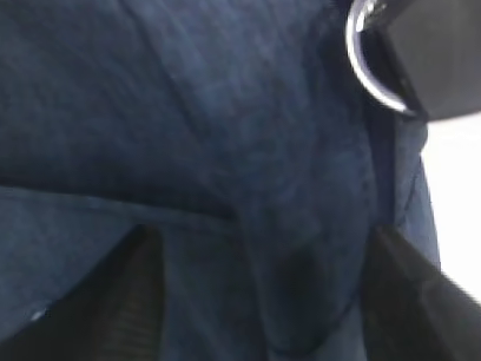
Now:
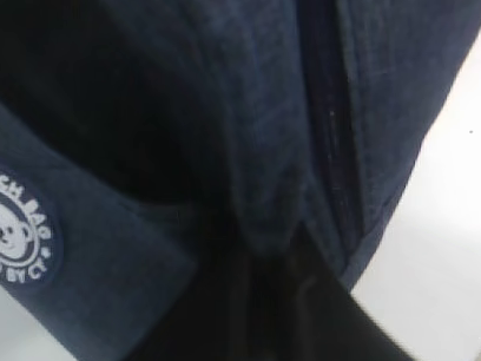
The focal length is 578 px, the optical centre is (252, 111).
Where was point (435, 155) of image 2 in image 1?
out of view
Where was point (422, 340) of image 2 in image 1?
out of view
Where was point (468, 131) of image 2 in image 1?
out of view
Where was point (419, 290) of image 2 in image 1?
out of view
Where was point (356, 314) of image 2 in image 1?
on the gripper
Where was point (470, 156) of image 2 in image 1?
out of view
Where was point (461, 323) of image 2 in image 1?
out of view
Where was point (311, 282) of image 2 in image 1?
on the gripper
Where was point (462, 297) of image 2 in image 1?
out of view
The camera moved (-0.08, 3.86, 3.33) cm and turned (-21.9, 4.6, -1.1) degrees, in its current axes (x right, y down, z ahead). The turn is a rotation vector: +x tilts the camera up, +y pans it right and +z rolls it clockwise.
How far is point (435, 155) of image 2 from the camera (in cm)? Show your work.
Same point in image 1: out of view, so can't triangulate
Estimated depth ≈ 26.5 cm
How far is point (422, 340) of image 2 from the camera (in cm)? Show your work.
Same point in image 1: out of view, so can't triangulate
Estimated depth ≈ 22.9 cm
